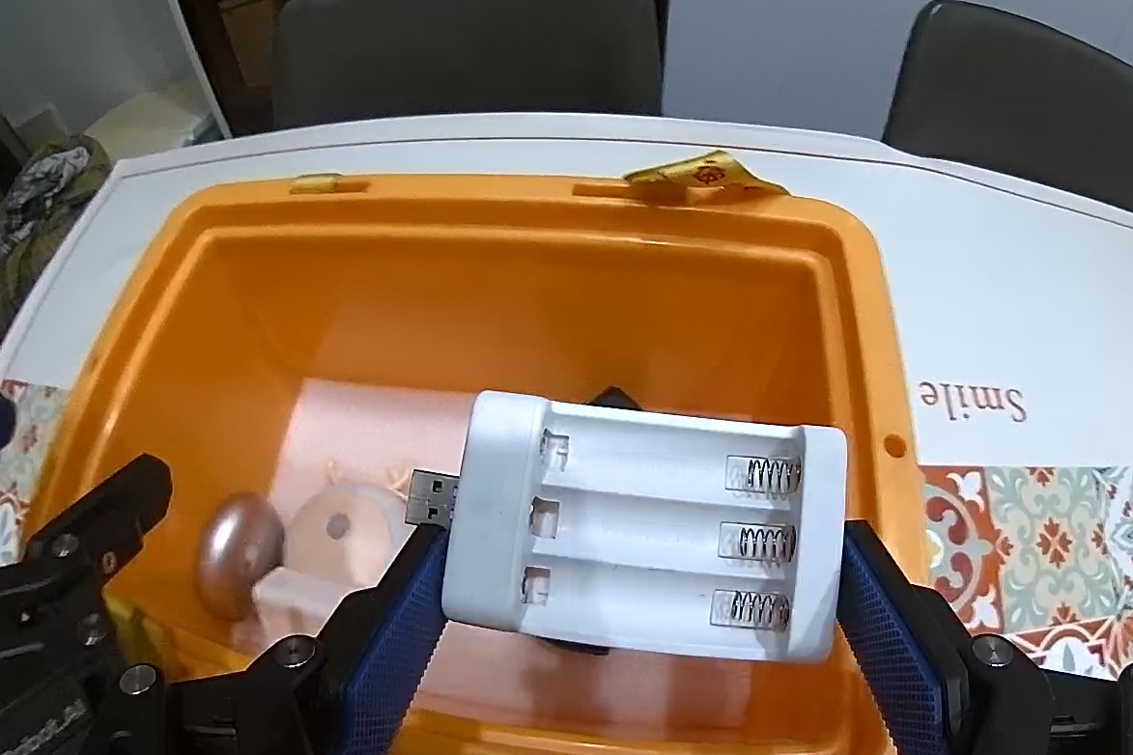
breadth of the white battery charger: 47 millimeters
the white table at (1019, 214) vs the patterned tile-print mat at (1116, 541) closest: The patterned tile-print mat
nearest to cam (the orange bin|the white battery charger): The white battery charger
